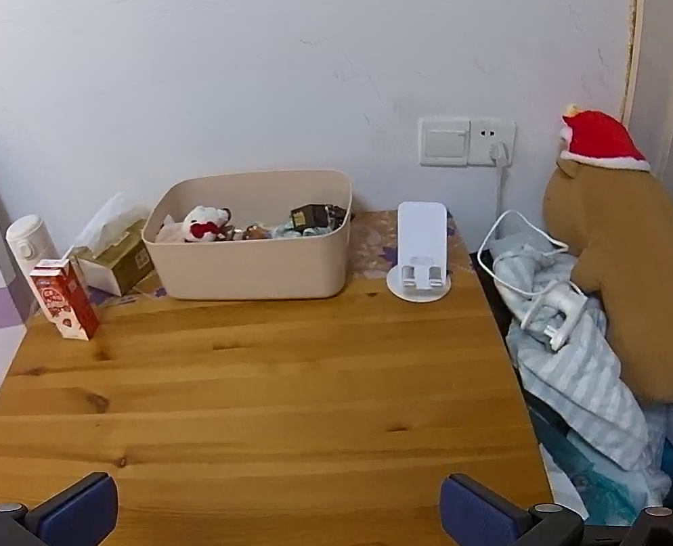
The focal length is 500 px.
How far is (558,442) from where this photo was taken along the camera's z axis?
636 millimetres

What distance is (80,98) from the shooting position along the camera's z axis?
27.05 inches

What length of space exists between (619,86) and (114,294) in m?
0.934

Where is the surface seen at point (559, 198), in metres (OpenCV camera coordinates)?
(0.356, -0.130, 0.758)

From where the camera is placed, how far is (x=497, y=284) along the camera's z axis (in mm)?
703

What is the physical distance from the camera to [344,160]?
840mm

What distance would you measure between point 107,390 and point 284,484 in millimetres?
276

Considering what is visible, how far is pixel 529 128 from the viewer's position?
814mm

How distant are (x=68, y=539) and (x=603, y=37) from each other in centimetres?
94.4

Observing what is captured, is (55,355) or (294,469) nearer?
(294,469)

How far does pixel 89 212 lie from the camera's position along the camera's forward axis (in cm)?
79.8

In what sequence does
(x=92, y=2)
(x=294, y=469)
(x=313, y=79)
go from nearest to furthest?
(x=294, y=469) → (x=92, y=2) → (x=313, y=79)

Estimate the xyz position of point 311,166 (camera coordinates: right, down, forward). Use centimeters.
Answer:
(-3.8, -17.9, 83.8)

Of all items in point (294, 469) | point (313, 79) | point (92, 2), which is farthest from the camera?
point (313, 79)

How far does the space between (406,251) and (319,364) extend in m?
0.191

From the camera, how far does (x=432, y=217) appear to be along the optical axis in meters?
0.668

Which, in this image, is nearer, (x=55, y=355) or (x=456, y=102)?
(x=55, y=355)

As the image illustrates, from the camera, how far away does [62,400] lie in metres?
0.585

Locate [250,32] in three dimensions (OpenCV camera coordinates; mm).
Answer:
(-115, -362, 691)

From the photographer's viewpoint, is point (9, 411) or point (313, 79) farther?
point (313, 79)

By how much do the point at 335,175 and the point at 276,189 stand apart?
9.6 cm

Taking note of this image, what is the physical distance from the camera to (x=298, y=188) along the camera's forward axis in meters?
0.790

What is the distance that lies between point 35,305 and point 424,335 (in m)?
0.704
